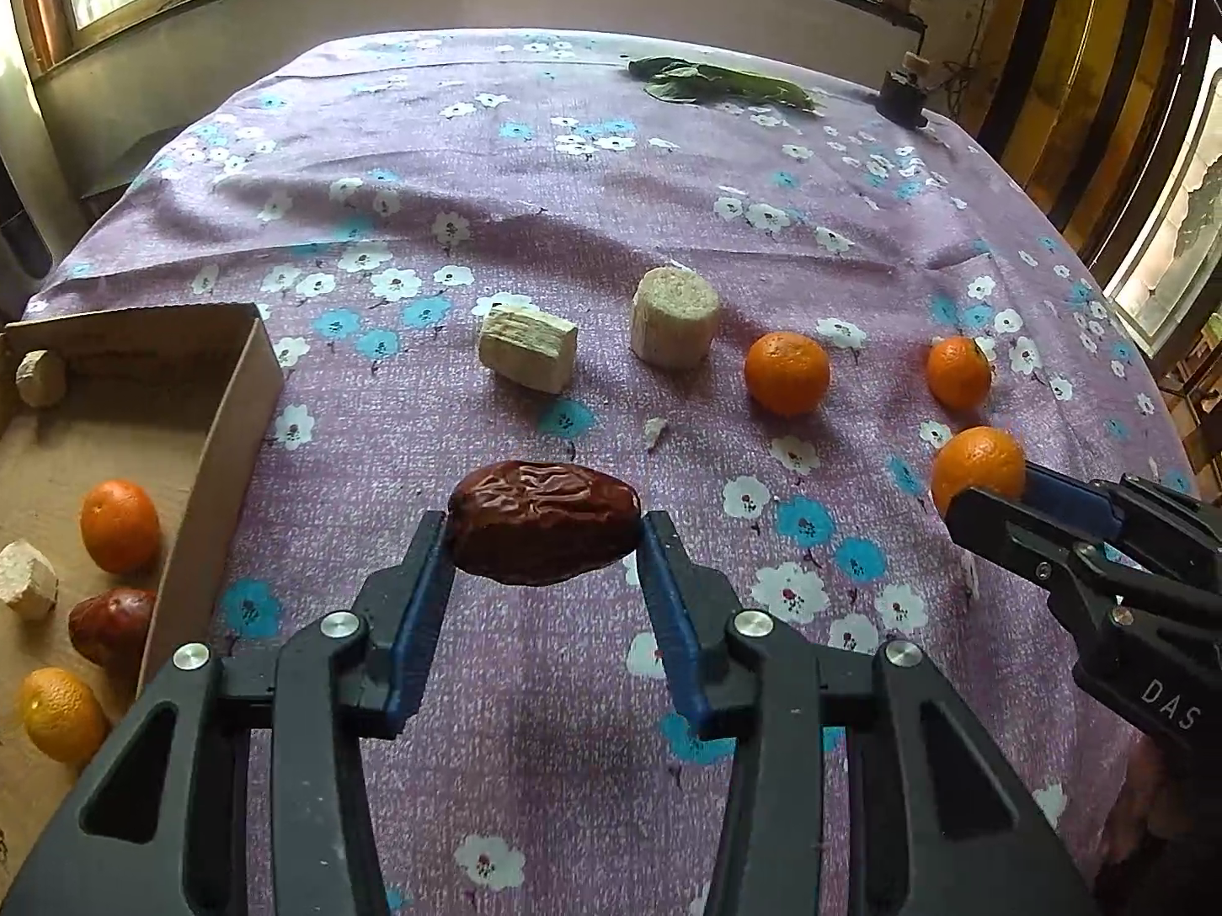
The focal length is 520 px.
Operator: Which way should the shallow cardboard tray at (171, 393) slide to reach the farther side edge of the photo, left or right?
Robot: right
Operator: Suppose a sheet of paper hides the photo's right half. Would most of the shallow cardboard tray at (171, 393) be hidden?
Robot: no
